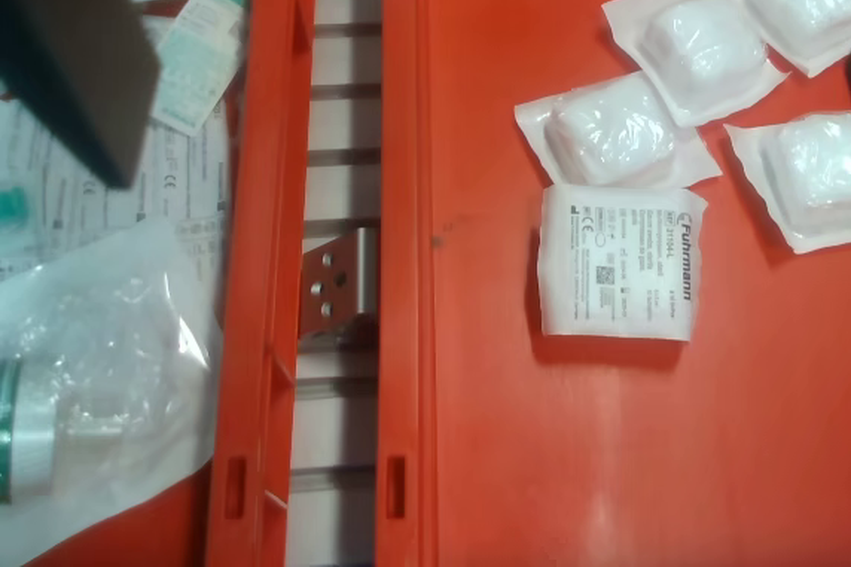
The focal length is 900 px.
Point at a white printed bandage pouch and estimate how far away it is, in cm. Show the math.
Pixel: (619, 250)
Opposite edges: (539, 258), (700, 265)
Span in pixels = √((700 - 539)² + (265 - 258)²) = 161 px
True span ≈ 7.3 cm
Depth = focal length × true span / span in pixels = 900 × 7.3 / 161 = 40.8 cm
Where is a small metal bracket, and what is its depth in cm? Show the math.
Pixel: (338, 270)
Opposite edges: (338, 327), (340, 238)
Span in pixels = √((340 - 338)² + (327 - 238)²) = 89 px
True span ≈ 4.1 cm
Depth = focal length × true span / span in pixels = 900 × 4.1 / 89 = 41.5 cm
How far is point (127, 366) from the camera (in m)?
0.388
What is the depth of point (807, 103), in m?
0.483
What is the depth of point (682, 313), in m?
0.403
